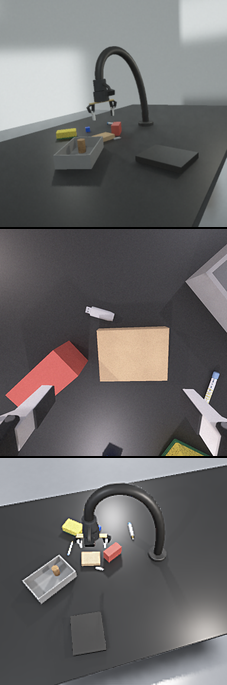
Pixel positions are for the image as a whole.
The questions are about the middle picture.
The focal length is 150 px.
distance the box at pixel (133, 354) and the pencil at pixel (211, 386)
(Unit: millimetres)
About 121 millimetres
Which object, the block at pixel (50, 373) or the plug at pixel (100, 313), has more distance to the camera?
The plug
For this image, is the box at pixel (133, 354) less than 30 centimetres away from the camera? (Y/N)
Y
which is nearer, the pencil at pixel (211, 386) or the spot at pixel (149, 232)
The spot at pixel (149, 232)
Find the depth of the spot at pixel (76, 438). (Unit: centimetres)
About 25.3 centimetres
